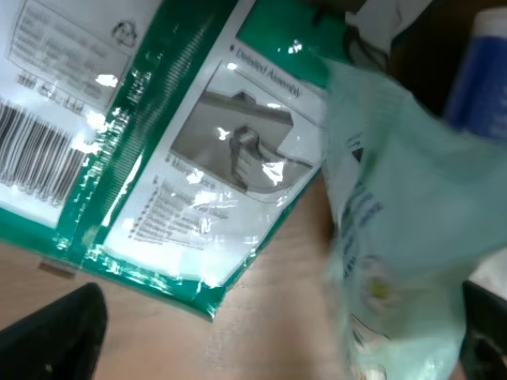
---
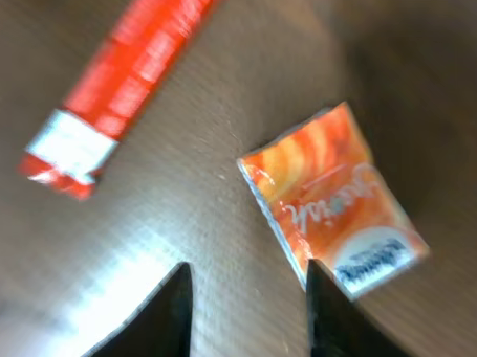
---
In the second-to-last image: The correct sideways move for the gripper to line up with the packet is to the left.
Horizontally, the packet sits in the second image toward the right.
